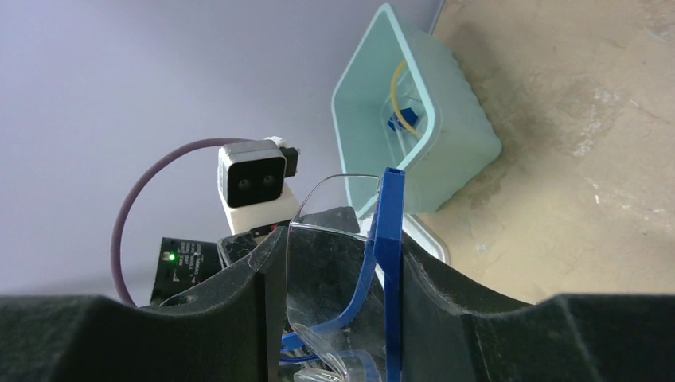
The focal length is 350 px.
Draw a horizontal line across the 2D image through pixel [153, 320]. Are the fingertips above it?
Yes.

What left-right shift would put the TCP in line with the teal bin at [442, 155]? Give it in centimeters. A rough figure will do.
Right: 12 cm.

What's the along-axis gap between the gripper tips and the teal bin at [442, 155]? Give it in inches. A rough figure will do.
~9 in.

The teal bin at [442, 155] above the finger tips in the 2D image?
Yes.

